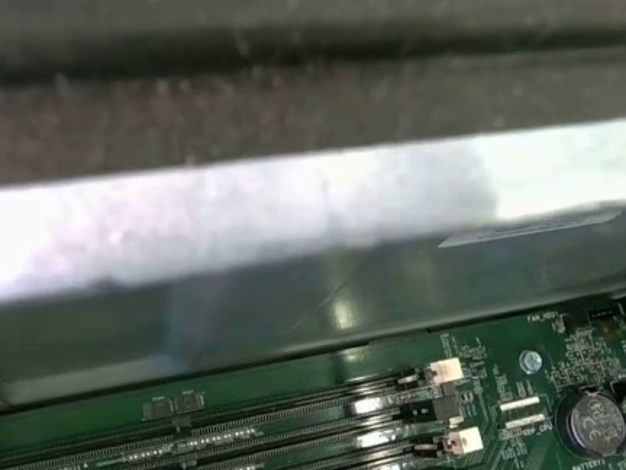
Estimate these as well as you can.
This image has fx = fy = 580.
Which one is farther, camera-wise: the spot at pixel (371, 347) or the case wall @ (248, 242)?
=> The spot at pixel (371, 347) lies farther out.
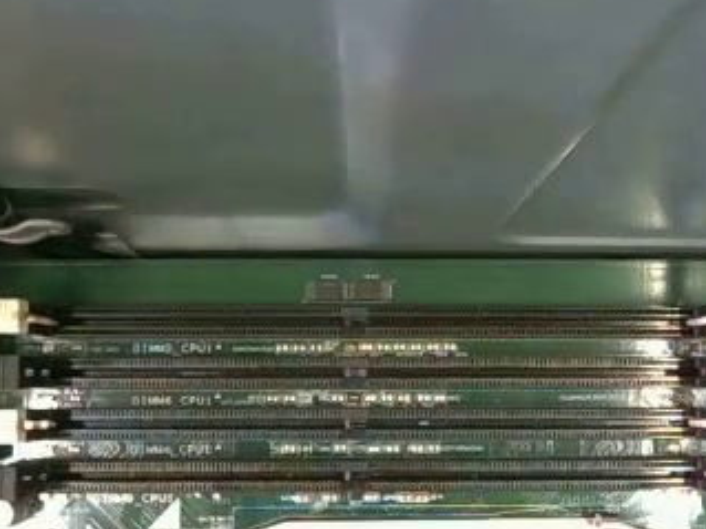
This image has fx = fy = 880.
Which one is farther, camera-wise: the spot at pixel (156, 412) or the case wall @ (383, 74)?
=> The spot at pixel (156, 412) lies farther out.
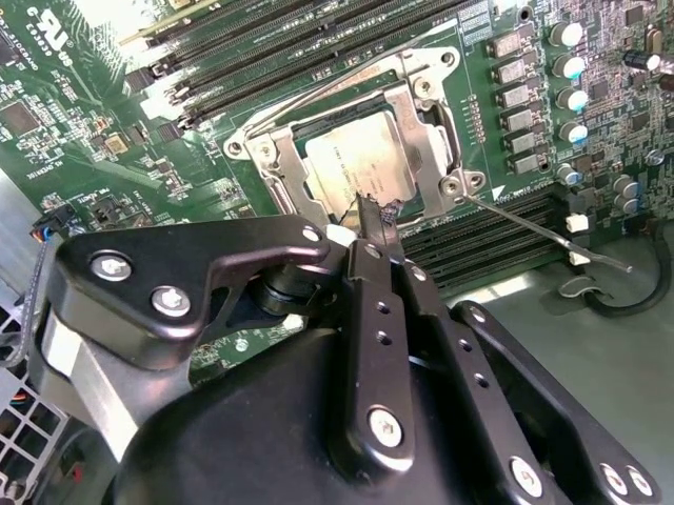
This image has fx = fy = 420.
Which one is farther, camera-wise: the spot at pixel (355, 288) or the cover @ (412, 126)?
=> The cover @ (412, 126) lies farther out.
